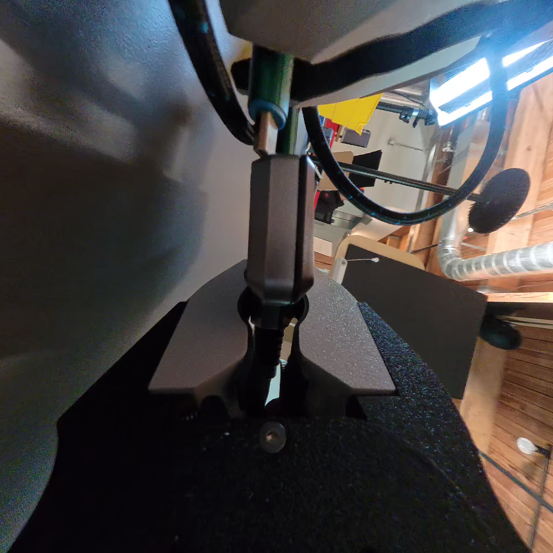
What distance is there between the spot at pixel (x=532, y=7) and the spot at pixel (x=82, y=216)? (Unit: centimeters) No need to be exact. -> Approx. 15 cm
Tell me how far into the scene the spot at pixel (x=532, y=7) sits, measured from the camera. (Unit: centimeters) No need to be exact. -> Approx. 8 cm
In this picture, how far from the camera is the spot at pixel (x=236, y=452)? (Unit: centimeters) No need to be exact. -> Approx. 5 cm
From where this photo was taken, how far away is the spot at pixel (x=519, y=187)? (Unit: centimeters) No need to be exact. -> Approx. 134 cm
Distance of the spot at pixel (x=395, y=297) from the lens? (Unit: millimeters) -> Approx. 544 mm
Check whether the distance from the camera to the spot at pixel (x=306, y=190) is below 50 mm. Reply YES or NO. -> NO
